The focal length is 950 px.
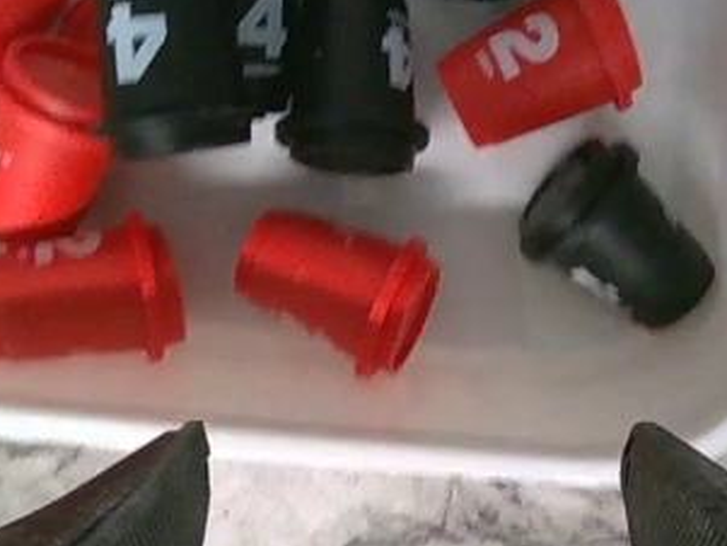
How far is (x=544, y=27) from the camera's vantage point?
216mm

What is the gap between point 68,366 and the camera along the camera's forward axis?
0.223 meters

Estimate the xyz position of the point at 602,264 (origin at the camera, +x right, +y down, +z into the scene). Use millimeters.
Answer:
(57, -2, 222)

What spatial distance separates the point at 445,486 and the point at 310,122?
105 mm

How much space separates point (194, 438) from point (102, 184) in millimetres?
122

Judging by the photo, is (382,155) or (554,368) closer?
(382,155)

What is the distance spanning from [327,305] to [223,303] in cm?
4.2

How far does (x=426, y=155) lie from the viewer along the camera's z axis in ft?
0.810

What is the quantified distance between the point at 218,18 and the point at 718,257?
0.429ft

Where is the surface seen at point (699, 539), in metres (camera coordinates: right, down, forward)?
(0.038, 0.030, 0.103)

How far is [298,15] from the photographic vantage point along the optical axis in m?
0.223

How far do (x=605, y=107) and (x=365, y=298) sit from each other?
83mm

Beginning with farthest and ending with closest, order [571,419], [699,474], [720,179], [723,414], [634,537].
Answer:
[720,179]
[571,419]
[723,414]
[634,537]
[699,474]

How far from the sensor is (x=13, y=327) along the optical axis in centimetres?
21.9

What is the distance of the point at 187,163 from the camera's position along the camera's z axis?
0.818 ft

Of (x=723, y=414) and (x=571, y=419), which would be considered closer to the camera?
(x=723, y=414)

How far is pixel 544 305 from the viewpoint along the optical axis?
0.812 feet

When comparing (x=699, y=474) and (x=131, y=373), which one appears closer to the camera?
(x=699, y=474)

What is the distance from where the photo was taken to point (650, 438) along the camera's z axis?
0.132m

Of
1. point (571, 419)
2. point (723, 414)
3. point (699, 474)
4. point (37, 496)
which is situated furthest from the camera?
point (37, 496)

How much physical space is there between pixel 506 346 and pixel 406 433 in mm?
62

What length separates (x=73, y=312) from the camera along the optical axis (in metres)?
0.218

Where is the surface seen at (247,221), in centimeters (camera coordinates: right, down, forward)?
(-3.0, -1.3, 24.9)
